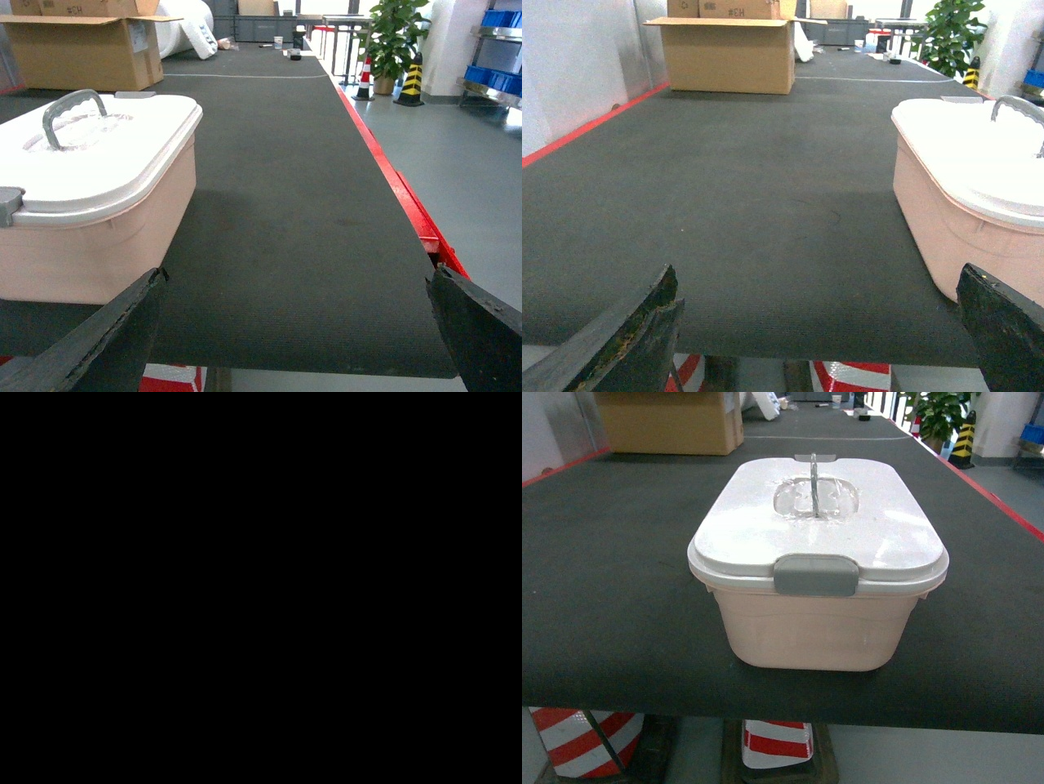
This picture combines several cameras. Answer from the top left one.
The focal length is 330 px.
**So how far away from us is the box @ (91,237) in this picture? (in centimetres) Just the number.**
28.0

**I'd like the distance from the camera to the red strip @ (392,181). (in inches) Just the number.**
25.3

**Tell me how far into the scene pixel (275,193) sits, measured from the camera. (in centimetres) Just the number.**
59.0

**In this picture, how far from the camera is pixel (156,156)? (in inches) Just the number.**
13.1

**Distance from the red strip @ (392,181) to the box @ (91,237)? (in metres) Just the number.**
0.543

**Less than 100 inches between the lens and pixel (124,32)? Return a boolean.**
True

